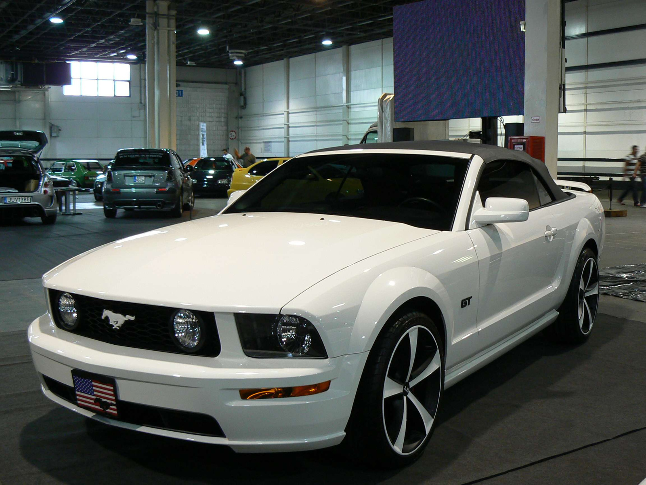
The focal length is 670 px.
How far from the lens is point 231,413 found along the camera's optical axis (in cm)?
226

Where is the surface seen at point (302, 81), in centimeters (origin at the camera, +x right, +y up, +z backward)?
(-111, 856, -3591)

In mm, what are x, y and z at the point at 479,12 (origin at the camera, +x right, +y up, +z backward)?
(3557, 5241, -15375)

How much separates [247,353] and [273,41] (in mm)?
32321

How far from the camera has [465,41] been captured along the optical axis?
1568cm

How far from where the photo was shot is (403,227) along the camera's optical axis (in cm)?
318

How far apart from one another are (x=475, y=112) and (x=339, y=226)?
13.2 metres

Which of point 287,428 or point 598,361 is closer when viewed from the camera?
point 287,428

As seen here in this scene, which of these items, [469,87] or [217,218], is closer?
[217,218]

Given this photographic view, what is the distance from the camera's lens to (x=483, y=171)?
3617 millimetres

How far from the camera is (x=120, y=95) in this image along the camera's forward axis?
37.0m

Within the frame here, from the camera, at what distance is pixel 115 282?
2.57 meters

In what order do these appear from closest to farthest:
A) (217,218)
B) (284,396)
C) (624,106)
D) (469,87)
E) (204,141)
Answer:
(284,396) → (217,218) → (469,87) → (624,106) → (204,141)

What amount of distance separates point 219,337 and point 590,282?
3214 millimetres

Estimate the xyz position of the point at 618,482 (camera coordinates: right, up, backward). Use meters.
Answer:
(1.14, -0.93, -2.60)

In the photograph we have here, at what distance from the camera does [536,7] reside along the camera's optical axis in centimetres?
1118

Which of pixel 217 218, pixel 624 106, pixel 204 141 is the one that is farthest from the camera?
pixel 204 141

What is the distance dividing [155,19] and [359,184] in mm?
20510

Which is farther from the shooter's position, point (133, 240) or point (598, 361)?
point (598, 361)

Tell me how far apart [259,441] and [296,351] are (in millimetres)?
328

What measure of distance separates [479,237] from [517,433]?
0.93 metres

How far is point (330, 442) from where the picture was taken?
7.75 ft

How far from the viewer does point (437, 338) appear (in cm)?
282
